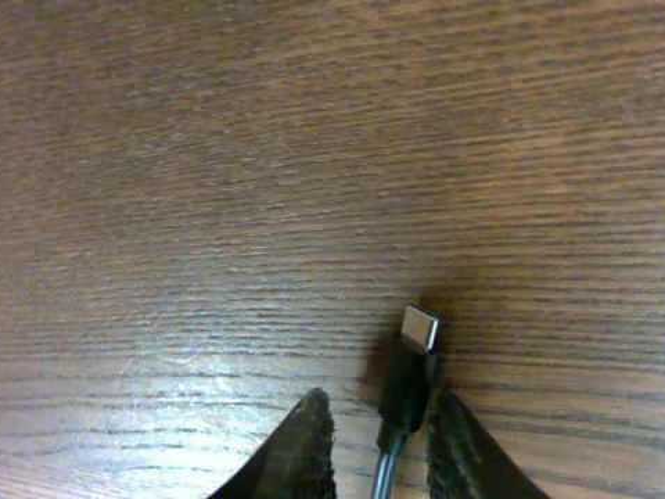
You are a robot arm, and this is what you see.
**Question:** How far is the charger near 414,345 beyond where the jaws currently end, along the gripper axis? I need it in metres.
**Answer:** 0.006

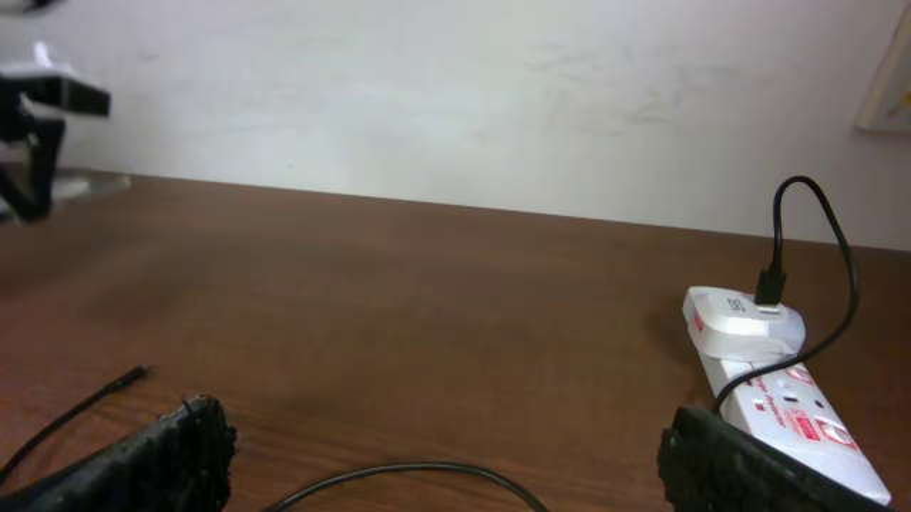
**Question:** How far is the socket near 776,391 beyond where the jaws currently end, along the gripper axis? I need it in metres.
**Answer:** 0.172

